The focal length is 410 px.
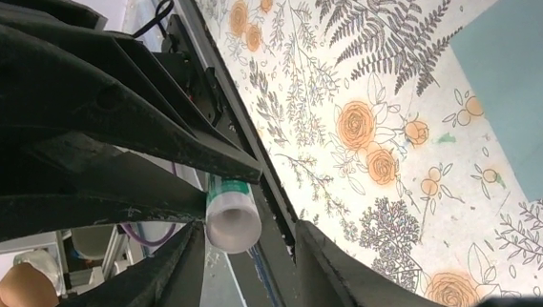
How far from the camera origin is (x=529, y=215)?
23.5cm

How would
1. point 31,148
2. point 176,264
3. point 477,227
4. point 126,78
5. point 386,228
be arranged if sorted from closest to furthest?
point 176,264, point 31,148, point 126,78, point 477,227, point 386,228

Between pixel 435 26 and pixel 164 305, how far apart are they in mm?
261

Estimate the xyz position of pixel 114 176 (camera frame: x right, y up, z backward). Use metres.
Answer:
(-0.058, -0.009, -0.148)

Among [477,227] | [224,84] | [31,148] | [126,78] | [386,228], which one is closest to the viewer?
[31,148]

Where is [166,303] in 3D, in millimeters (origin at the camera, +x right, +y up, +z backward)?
(-22, -31, -82)

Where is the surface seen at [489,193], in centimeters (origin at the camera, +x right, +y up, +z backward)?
(13.1, -2.4, -25.3)

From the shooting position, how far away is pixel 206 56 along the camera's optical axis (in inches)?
21.34

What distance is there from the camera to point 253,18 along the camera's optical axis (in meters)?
0.451

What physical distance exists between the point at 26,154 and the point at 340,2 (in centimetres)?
28.4

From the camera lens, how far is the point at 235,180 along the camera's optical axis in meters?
0.166

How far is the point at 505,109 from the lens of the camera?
24.3 cm

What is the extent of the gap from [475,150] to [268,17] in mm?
251

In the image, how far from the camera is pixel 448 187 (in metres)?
0.275

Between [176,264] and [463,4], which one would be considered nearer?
[176,264]

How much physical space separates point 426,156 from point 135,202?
0.210 m

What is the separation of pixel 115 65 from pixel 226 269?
41.8cm

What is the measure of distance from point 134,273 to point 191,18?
0.533 metres

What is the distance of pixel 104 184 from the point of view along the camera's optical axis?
0.140 m

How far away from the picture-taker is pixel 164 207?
0.505ft

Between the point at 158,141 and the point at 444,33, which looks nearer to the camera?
the point at 158,141

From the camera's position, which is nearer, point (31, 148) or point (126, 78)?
point (31, 148)

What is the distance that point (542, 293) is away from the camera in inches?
9.05
